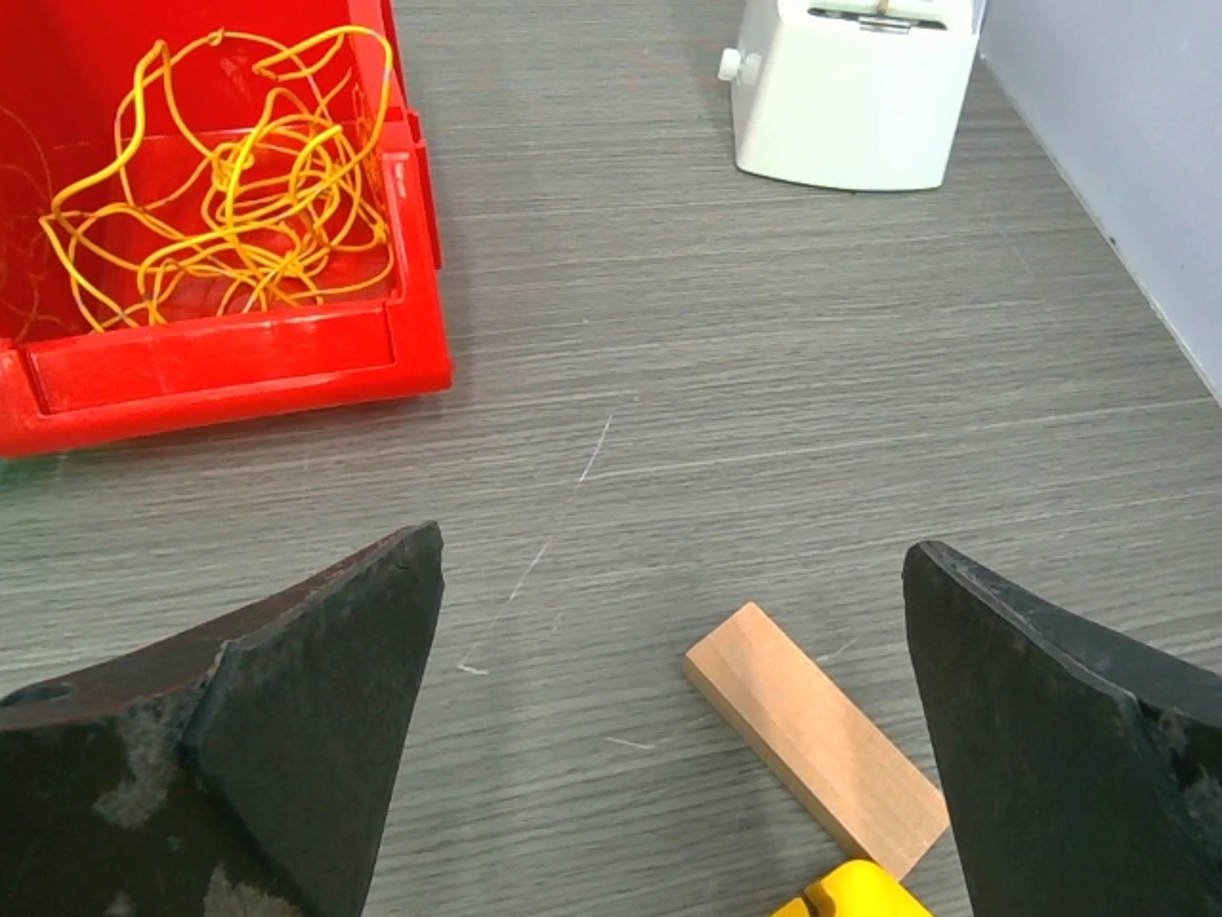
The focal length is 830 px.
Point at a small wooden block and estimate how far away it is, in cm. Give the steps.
Location: (873, 801)
Edge pixels: (711, 635), (924, 853)
Apparent span = sqrt((924 - 711)**2 + (853 - 635)**2) = 305 px
True span ~ 7.4 cm
Depth = focal length * true span / apparent span = 830 * 7.4 / 305 = 20.1 cm
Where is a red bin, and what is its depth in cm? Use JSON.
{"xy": [69, 386], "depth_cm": 21.7}
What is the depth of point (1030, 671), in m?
0.10
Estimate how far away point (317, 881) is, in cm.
10.2
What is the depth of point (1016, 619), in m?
0.10
